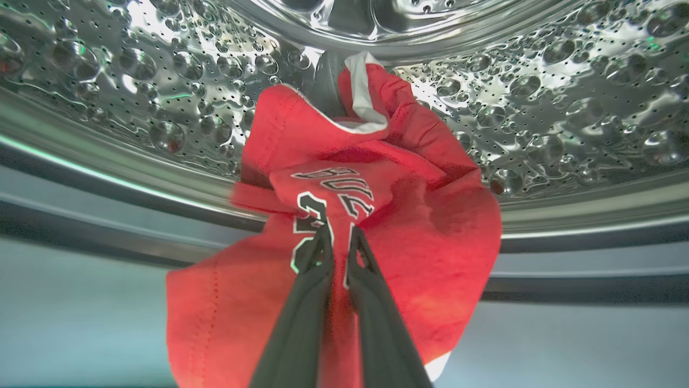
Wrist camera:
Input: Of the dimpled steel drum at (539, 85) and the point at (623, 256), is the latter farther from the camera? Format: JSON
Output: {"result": false}
